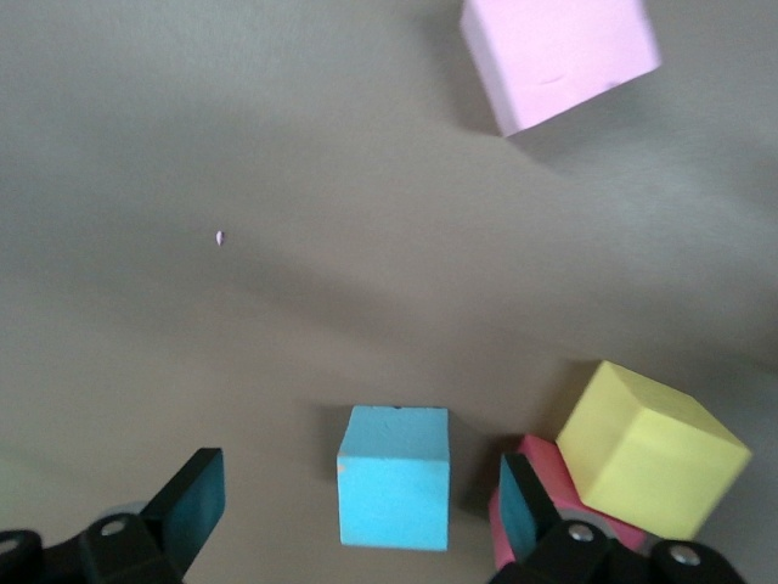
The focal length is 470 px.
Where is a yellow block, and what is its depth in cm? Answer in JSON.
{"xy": [652, 461], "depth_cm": 23.5}
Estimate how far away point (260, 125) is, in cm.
26.8
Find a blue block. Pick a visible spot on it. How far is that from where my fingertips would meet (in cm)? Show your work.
Where the fingertips would meet: at (363, 475), depth ≈ 16.4 cm
Blue block: at (393, 456), depth ≈ 25.3 cm
Ahead = object depth - fingertip depth = 25.3 - 16.4 = 8.9 cm
Right of the fingertips ≈ 1.1 cm
Down from the fingertips ≈ 2.4 cm
Distance = √(ahead² + right² + down²) = √(8.9² + 1.1² + 2.4²) = 9.3 cm
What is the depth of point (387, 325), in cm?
29.3
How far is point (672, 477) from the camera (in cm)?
23.6
